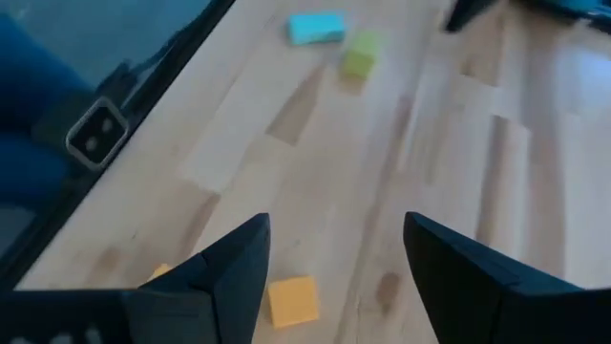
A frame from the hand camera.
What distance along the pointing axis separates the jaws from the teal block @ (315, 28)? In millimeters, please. Around 266 millimeters.
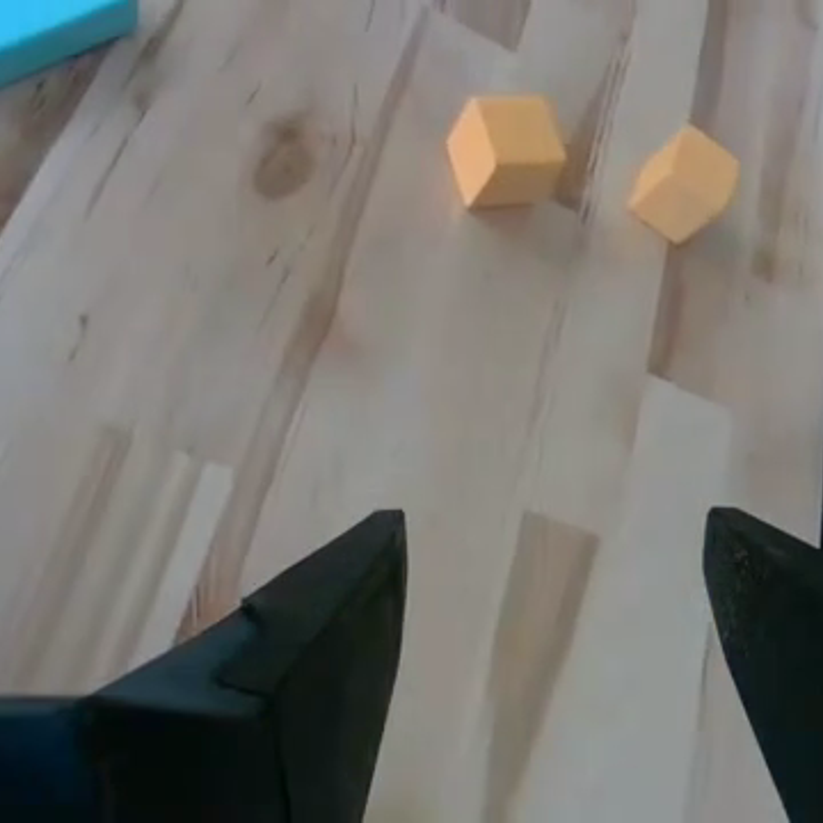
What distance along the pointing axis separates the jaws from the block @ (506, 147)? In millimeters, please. Around 182 millimeters.
